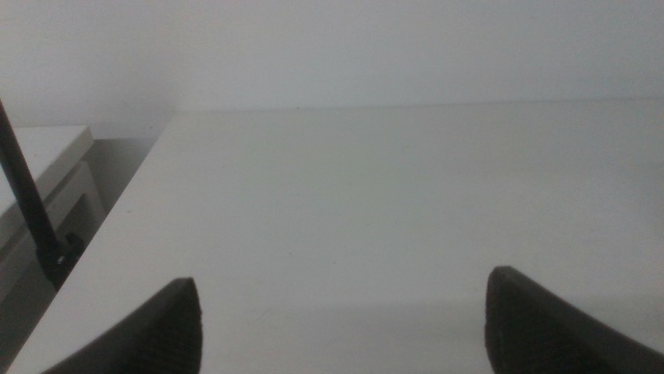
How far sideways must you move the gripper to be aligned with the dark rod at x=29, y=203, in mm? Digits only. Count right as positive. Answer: -263
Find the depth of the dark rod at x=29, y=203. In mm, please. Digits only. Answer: 406
